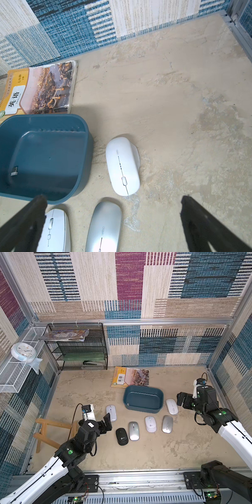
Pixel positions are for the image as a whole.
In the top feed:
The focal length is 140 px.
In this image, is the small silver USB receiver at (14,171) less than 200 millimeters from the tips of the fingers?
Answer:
No
